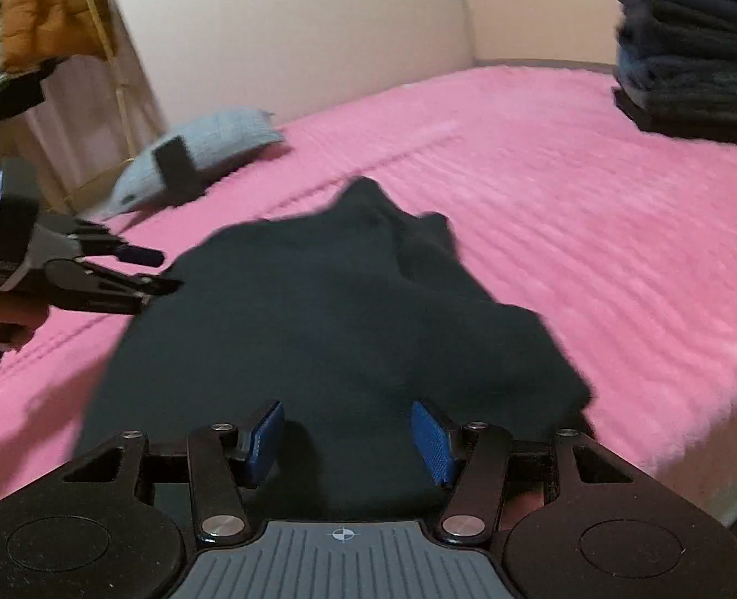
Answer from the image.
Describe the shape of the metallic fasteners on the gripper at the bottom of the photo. They are round, flat discs that look oval from this angle.
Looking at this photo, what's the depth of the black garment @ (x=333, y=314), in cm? Approx. 21.0 centimetres.
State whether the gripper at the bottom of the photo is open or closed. It is open.
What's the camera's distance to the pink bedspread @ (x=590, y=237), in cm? Approx. 24.5 centimetres.
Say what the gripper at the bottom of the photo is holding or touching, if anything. It doesn't appear to be gripping anything, though its fingers are right over a dark cloth.
